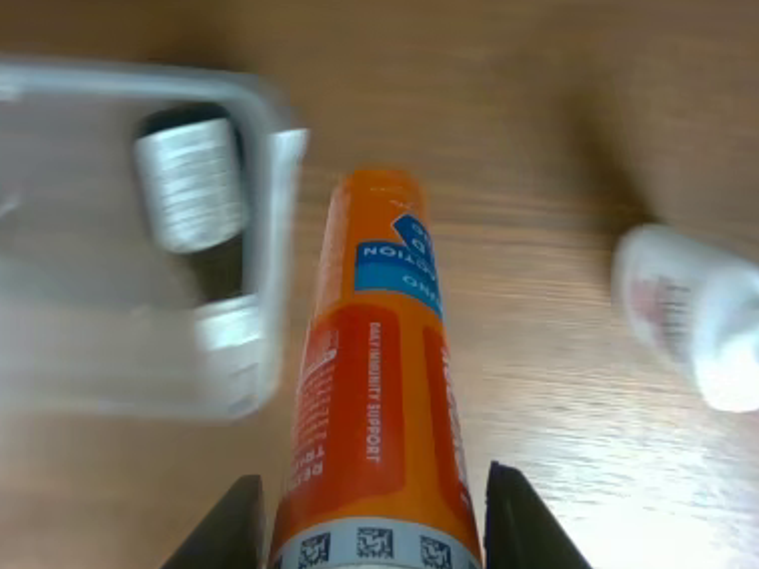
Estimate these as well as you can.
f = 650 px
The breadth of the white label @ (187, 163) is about 1.7 inches.
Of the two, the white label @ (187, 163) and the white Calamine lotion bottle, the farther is the white label.
